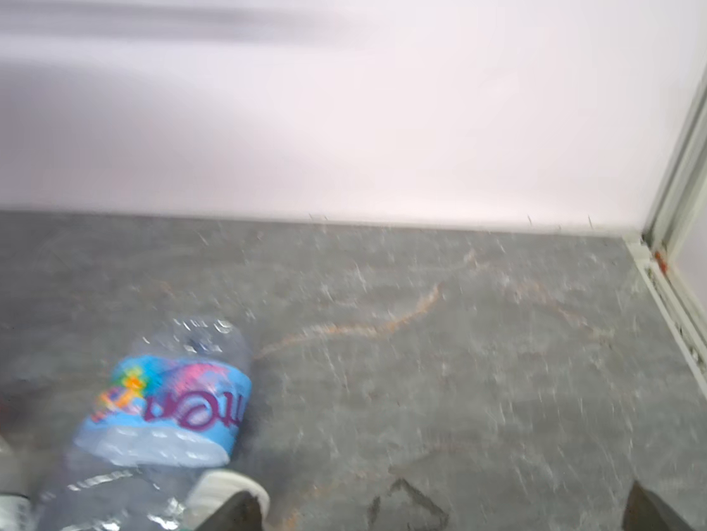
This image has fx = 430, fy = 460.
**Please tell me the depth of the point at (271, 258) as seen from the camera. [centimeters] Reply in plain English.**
The distance from the camera to the point at (271, 258) is 47.1 cm.

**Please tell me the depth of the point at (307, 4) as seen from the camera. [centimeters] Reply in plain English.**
The distance from the camera to the point at (307, 4) is 41.4 cm.

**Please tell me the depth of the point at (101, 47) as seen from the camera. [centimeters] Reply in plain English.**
The distance from the camera to the point at (101, 47) is 47.5 cm.

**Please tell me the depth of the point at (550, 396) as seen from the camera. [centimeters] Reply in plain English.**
The distance from the camera to the point at (550, 396) is 30.6 cm.

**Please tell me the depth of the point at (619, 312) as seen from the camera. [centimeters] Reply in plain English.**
The distance from the camera to the point at (619, 312) is 36.0 cm.

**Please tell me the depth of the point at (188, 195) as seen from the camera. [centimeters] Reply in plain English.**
The distance from the camera to the point at (188, 195) is 55.0 cm.

